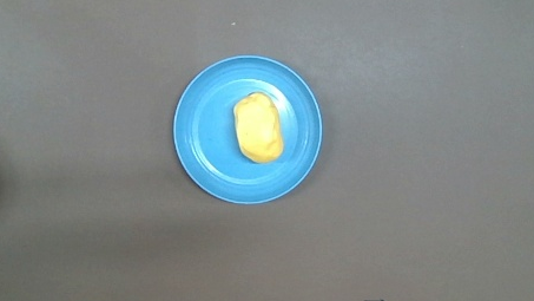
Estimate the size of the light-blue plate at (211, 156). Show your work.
Real span ~ 19.7 cm
Edge pixels: (173, 129), (321, 129)
Span in the image = 321 - 173 = 148 px
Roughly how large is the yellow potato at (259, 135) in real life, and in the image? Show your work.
Real span ~ 8.8 cm
Edge pixels: (252, 94), (264, 161)
Span in the image = sqrt((264 - 252)**2 + (161 - 94)**2) = 68 px
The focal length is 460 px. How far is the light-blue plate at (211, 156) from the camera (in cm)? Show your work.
Depth = focal length * real span / span in the image = 460 * 19.7 / 148 = 61.2 cm
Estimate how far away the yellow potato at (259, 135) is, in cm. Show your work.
Depth = focal length * real span / span in the image = 460 * 8.8 / 68 = 59.5 cm
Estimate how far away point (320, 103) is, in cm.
62.6
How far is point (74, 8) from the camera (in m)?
0.617
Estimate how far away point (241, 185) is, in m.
0.624
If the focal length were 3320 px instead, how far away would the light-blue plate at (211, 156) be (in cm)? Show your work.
Depth = focal length * real span / span in the image = 3320 * 19.7 / 148 = 441.9 cm
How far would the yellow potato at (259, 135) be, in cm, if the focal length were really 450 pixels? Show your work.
Depth = focal length * real span / span in the image = 450 * 8.8 / 68 = 58.2 cm
